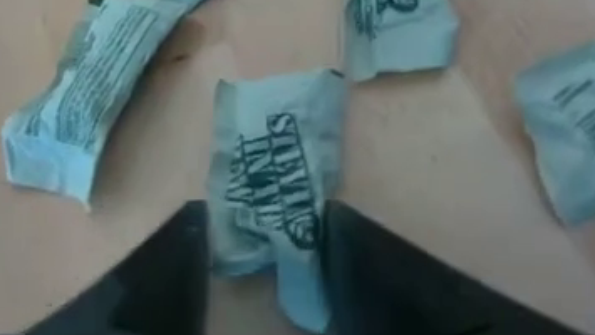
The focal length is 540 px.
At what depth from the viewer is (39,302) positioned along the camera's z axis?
0.108 metres

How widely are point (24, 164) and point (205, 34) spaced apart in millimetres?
53

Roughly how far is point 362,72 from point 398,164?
0.075 feet

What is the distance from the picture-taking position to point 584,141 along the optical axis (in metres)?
0.115

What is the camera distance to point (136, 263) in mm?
75

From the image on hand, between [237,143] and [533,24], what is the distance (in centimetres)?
7.5

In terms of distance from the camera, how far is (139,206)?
0.116 m

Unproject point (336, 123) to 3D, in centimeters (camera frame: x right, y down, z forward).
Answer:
(0.8, -1.0, 12.1)

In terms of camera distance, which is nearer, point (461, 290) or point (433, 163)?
point (461, 290)

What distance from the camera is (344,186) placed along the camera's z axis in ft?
0.386

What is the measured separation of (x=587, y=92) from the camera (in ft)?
0.383

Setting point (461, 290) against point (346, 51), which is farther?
point (346, 51)

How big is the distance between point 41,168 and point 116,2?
46 millimetres

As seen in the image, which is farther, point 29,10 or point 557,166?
point 29,10

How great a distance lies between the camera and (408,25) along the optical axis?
0.127 metres

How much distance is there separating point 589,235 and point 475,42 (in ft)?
0.155

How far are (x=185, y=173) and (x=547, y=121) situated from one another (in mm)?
75

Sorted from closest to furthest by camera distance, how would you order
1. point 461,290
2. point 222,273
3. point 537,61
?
1. point 461,290
2. point 222,273
3. point 537,61

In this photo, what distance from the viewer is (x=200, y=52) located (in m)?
0.130

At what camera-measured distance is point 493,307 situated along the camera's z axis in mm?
70

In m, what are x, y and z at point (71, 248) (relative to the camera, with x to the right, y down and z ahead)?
(-0.049, 0.018, 0.112)

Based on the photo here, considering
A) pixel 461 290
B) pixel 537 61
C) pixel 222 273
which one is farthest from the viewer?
pixel 537 61

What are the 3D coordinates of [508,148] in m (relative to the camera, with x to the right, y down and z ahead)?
(0.043, -0.004, 0.121)
